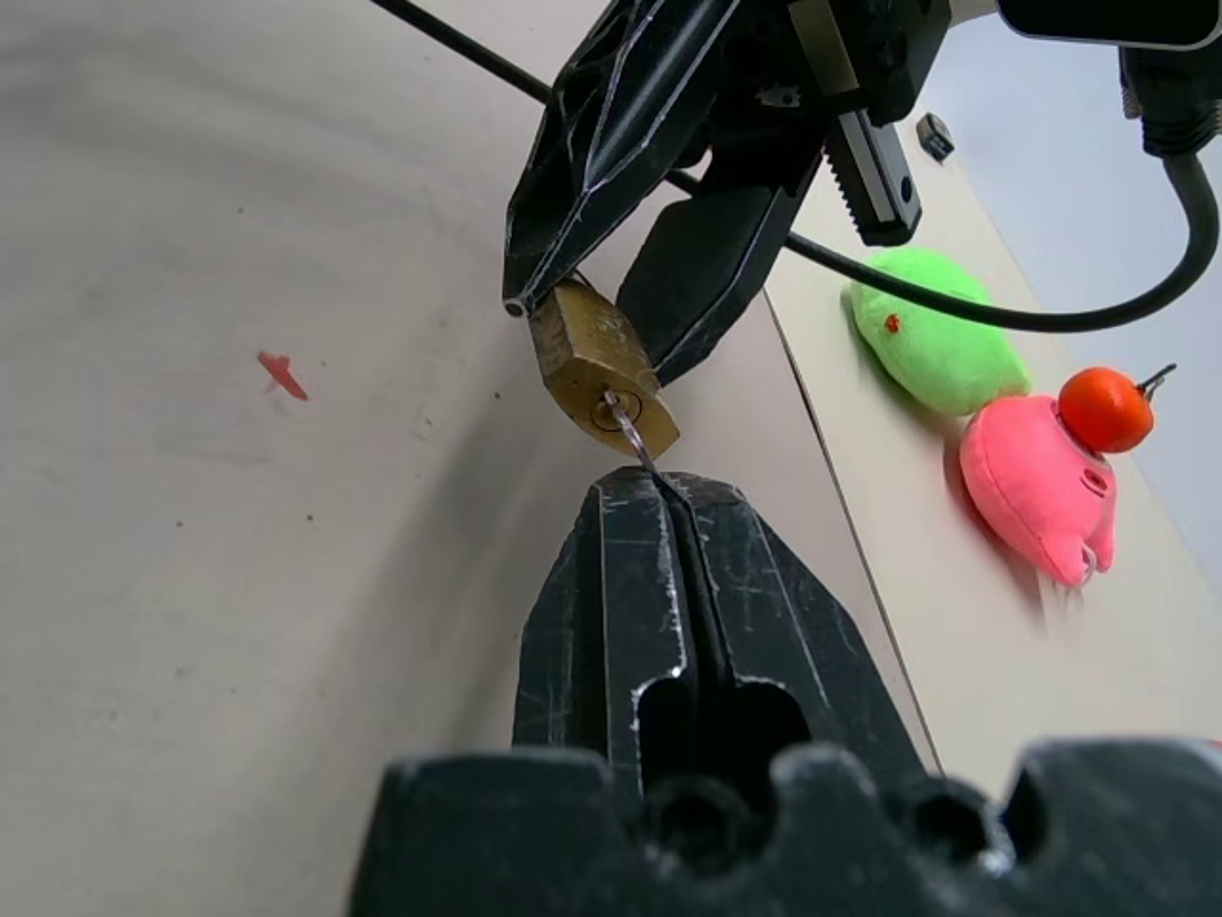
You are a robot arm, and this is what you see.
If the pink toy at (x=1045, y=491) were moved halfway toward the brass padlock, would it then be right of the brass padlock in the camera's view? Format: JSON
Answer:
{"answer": "yes"}
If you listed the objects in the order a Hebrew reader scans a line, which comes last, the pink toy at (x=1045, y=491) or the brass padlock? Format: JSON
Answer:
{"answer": "the brass padlock"}
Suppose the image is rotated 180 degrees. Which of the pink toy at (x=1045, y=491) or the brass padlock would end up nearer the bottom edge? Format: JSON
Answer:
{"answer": "the brass padlock"}
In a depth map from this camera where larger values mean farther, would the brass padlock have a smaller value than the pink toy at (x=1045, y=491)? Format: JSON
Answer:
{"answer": "yes"}
